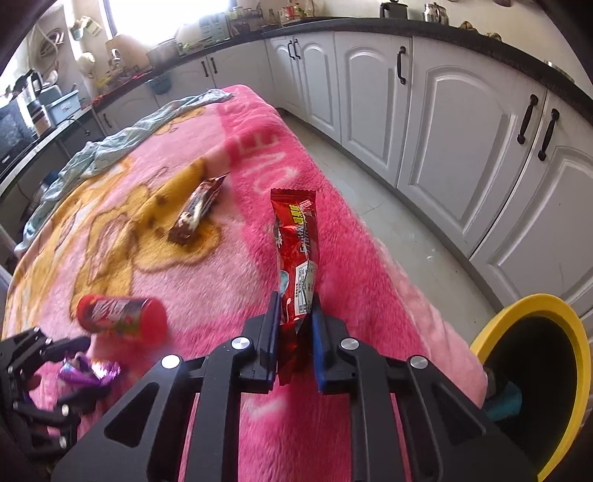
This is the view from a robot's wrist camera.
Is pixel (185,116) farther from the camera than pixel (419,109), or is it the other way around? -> Pixel (419,109).
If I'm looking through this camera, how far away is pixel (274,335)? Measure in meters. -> 0.086 metres.
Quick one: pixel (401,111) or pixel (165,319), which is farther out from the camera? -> Pixel (401,111).
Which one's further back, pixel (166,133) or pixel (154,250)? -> Pixel (166,133).
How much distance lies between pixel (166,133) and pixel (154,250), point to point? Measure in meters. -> 0.321 metres.
